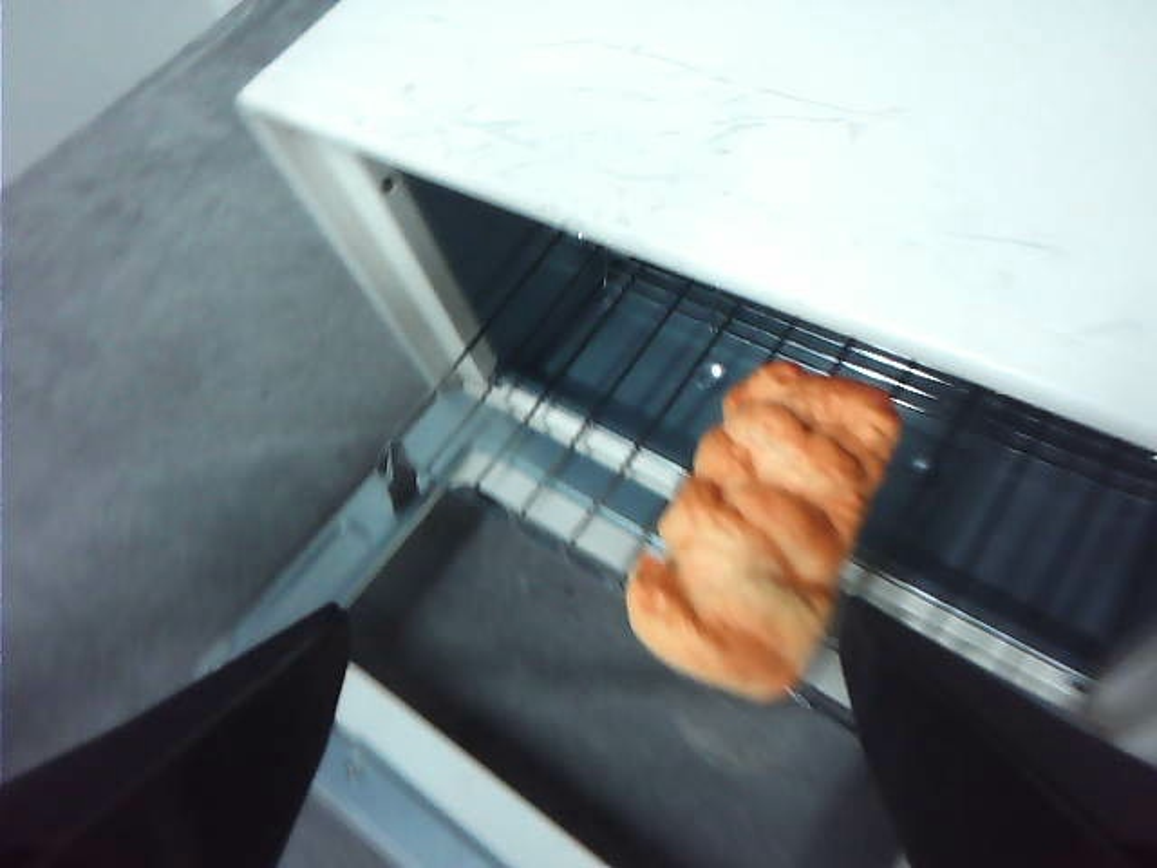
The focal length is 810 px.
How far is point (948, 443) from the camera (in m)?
0.334
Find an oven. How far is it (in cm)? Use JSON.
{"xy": [592, 212], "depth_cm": 18.8}
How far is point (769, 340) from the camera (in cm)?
37.6
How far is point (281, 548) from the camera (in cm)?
40.1
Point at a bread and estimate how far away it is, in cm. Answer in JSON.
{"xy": [761, 525], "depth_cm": 22.9}
